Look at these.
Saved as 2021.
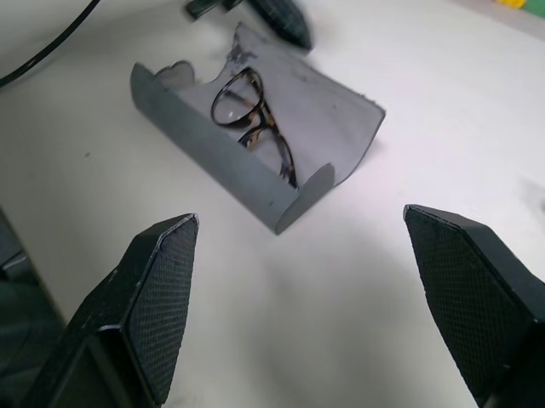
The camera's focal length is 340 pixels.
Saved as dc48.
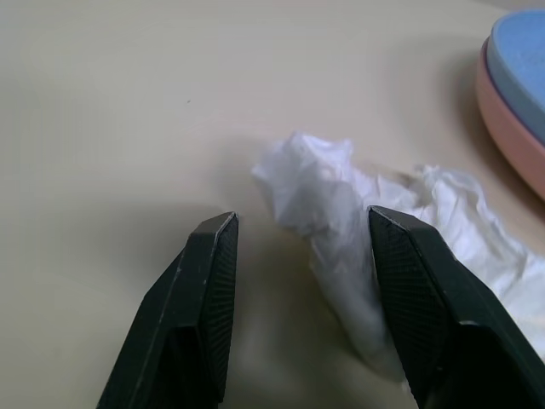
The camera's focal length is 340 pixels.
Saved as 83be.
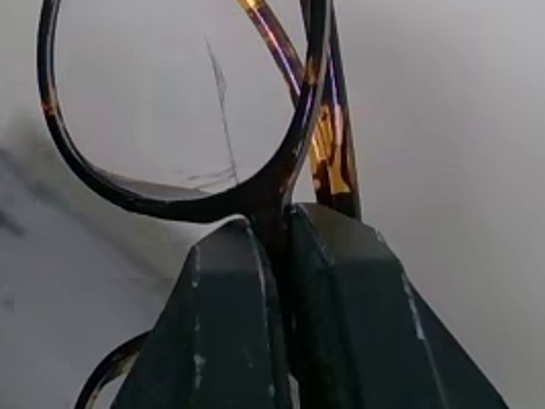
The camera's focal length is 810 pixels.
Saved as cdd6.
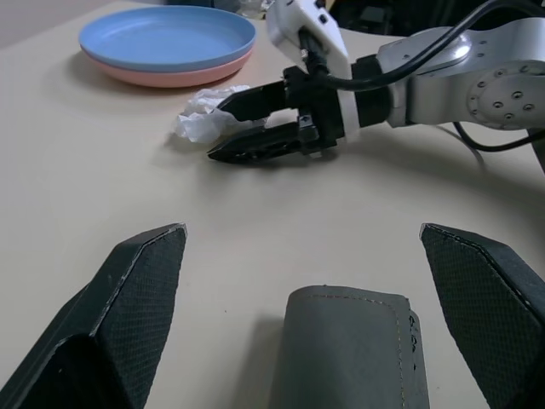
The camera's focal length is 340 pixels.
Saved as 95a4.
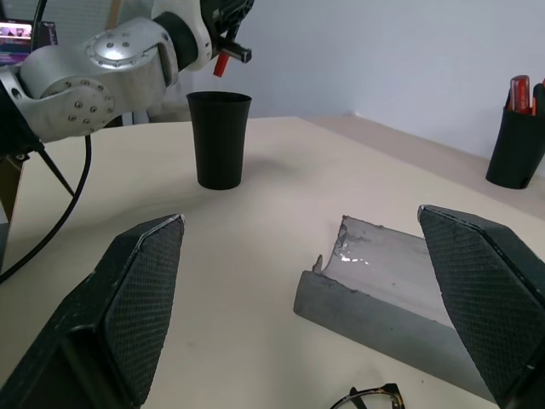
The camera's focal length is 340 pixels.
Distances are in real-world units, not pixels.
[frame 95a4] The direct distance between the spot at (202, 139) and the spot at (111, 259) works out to 359 mm.
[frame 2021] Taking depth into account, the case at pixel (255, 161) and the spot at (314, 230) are 58 mm apart.
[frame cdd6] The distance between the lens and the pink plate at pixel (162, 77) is 339 mm.
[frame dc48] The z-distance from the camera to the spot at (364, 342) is 88 mm.
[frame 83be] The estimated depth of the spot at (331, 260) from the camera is 80 mm.
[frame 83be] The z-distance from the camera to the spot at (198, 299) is 75 mm.
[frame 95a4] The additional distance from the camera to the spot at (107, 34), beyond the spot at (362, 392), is 70 mm.
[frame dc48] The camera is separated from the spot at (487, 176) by 158 mm.
